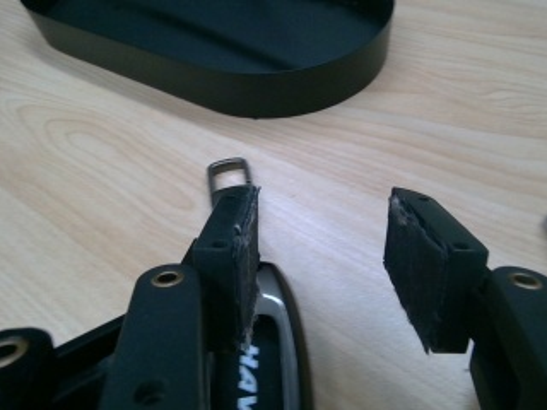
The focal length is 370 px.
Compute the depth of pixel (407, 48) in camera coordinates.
About 24.3 cm.
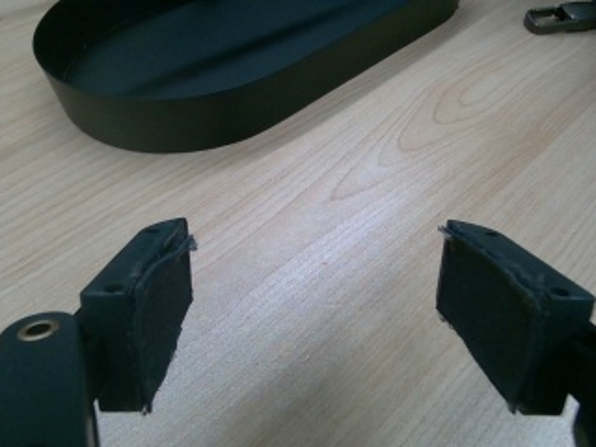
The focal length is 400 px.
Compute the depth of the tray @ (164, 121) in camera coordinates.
About 17.8 cm.
